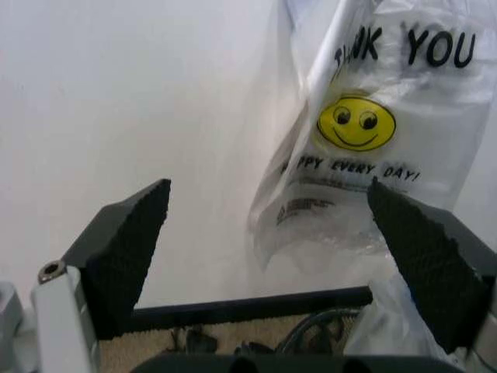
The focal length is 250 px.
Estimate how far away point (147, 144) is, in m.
0.370
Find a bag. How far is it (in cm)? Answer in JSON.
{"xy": [399, 116], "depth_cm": 35.7}
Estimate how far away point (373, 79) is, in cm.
34.7
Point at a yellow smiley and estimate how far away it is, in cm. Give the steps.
Pixel: (358, 124)
Opposite edges: (325, 109), (388, 140)
Size in the image = sqrt((388 - 325)^2 + (140 - 109)^2) = 70 px
True size ≈ 9.9 cm
Distance from the camera = focal length * true size / size in the image = 250 * 9.9 / 70 = 35.4 cm
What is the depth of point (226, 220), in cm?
45.0
